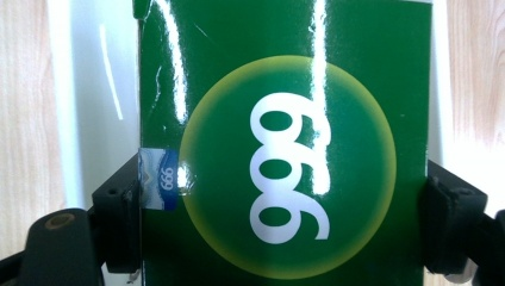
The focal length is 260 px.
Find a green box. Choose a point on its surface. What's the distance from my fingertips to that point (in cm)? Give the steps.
Where the fingertips would meet: pixel (272, 157), depth ≈ 11.2 cm
Green box: pixel (285, 84), depth ≈ 6.9 cm
Ahead = object depth − fingertip depth = 6.9 − 11.2 = -4.3 cm
Right of the fingertips ≈ 0.0 cm
Down from the fingertips ≈ -2.2 cm
Straight-line distance = √(ahead² + right² + down²) = √((-4.3)² + 0.0² + (-2.2)²) = 4.8 cm
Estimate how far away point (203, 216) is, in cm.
7.1
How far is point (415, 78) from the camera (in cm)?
7.0
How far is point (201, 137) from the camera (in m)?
0.069
